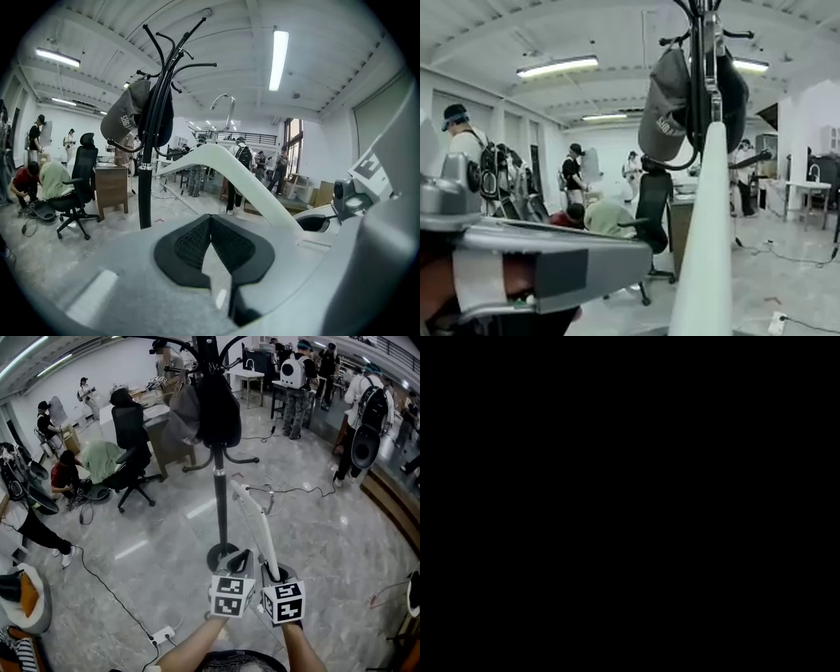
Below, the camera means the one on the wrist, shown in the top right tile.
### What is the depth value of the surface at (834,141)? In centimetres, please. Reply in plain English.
The surface at (834,141) is at a depth of 335.3 centimetres.

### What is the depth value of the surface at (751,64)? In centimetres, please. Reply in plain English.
The surface at (751,64) is at a depth of 271.3 centimetres.

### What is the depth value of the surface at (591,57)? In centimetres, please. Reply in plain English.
The surface at (591,57) is at a depth of 295.0 centimetres.

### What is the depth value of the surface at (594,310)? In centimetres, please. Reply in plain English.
The surface at (594,310) is at a depth of 148.0 centimetres.

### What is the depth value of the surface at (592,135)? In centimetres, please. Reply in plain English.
The surface at (592,135) is at a depth of 572.0 centimetres.

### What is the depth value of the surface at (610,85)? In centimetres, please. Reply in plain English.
The surface at (610,85) is at a depth of 434.3 centimetres.

